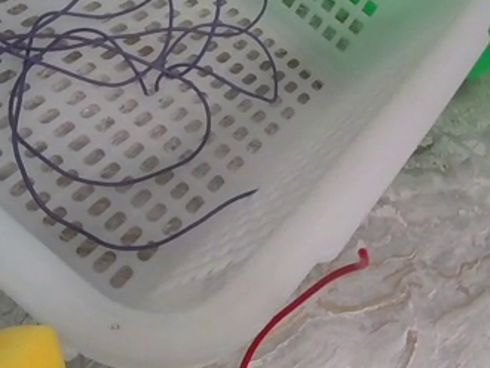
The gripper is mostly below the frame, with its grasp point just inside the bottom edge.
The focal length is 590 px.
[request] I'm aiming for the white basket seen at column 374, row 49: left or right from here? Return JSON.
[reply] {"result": "right"}
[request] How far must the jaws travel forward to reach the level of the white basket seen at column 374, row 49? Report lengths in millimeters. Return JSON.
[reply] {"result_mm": 251}
